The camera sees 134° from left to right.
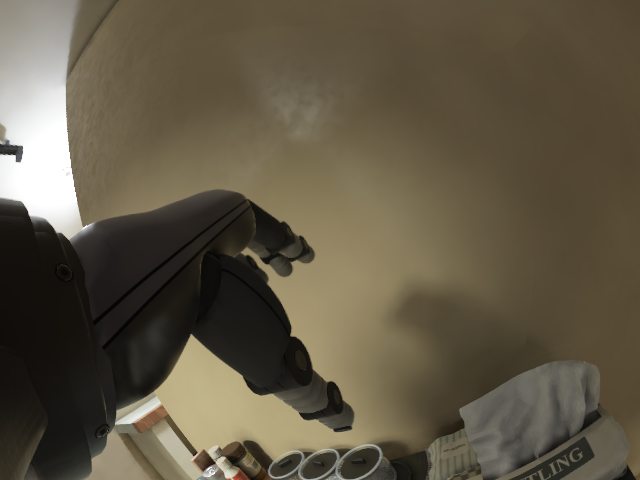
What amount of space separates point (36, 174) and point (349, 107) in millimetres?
1947

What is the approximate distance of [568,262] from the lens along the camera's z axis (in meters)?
0.296

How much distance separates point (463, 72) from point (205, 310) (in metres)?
0.448

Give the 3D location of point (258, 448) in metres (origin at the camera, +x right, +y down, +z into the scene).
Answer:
(-0.150, 0.508, 0.519)

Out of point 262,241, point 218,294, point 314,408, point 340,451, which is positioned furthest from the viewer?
point 340,451

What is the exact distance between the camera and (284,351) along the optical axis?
86 mm

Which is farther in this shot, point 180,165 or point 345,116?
point 180,165

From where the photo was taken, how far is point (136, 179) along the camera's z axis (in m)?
0.553

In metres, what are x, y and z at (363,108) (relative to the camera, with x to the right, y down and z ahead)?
(0.066, -0.199, 0.377)

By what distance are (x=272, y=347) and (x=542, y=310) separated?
1.430ft

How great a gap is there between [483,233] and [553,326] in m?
0.207

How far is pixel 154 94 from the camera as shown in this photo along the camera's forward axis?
1.698 feet

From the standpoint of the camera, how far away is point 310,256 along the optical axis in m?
0.198

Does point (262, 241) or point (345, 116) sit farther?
point (345, 116)

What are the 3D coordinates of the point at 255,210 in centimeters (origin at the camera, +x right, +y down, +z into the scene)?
(-3.2, -1.5, 13.2)

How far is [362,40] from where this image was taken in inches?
14.27

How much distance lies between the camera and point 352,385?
0.425m

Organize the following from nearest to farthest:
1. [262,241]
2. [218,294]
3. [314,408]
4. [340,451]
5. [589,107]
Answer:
[218,294] < [314,408] < [262,241] < [589,107] < [340,451]

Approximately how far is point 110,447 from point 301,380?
8.141ft

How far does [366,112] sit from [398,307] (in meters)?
0.297

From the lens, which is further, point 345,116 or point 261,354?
point 345,116

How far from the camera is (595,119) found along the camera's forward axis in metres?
0.250

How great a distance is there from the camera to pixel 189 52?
0.475 meters
